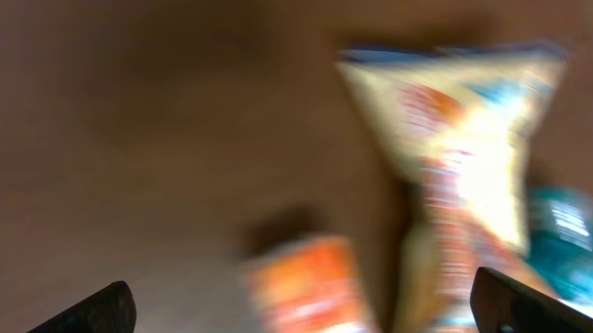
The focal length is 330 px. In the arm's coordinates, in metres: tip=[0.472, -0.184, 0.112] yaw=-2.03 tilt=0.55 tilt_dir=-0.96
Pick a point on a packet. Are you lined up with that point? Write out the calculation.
Packet: at (452, 103)
Where the gripper would land: (240, 247)
Offset right in the image ~ 0.132 m
Offset up in the image ~ 0.094 m
Image right, in the arm's axes = (cos(yaw), sin(yaw)) = (cos(-2.03), sin(-2.03)) = (-0.443, -0.896)
Image up, in the arm's axes = (-sin(yaw), cos(yaw)) = (0.896, -0.443)
Move = offset right * image right + offset up * image up = 0.132 * (-0.443, -0.896) + 0.094 * (0.896, -0.443) = (0.026, -0.160) m
Target = tip + move = (0.472, -0.184) + (0.026, -0.160) = (0.498, -0.344) m
Length of the move = sqrt(0.026**2 + (-0.160)**2) = 0.162 m
Lined up (within 0.02 m)? 0.162 >= 0.02, so no
